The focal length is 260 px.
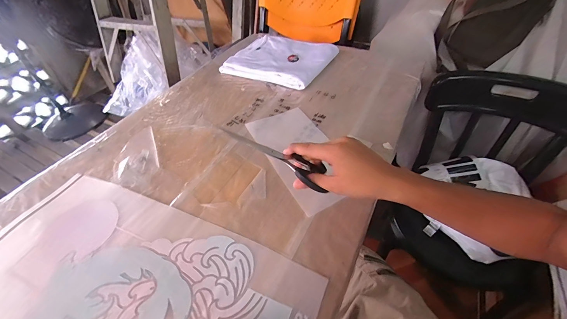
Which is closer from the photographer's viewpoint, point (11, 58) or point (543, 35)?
point (543, 35)

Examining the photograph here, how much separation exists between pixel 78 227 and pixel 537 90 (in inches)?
40.82

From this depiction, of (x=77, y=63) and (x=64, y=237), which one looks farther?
(x=77, y=63)

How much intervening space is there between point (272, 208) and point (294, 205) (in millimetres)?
36

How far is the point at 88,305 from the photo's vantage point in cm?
32.3

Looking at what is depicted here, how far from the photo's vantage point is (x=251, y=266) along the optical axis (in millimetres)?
350

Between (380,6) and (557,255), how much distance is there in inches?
45.59

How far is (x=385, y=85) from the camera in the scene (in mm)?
613

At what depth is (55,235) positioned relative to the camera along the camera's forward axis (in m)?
0.386

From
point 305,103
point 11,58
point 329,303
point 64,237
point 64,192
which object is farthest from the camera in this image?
point 11,58

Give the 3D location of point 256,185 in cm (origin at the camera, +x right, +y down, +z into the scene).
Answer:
(-4.6, 4.4, 44.1)

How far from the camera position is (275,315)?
310mm

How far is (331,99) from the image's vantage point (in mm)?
602

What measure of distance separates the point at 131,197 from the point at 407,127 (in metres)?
0.775

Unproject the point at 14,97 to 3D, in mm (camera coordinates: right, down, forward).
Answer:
(-1907, -436, 1867)

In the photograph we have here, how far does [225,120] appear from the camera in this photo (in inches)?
22.47

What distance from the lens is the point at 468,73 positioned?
0.703 meters

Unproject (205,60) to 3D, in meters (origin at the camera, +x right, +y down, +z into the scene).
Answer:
(-0.412, -0.526, 1.395)

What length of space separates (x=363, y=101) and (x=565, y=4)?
623 millimetres

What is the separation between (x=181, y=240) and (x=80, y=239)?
147 mm

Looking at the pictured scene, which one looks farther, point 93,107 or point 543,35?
point 93,107

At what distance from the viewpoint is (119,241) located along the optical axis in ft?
1.248

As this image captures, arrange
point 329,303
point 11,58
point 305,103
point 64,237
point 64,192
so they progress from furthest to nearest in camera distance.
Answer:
point 11,58 > point 305,103 > point 64,192 > point 64,237 > point 329,303
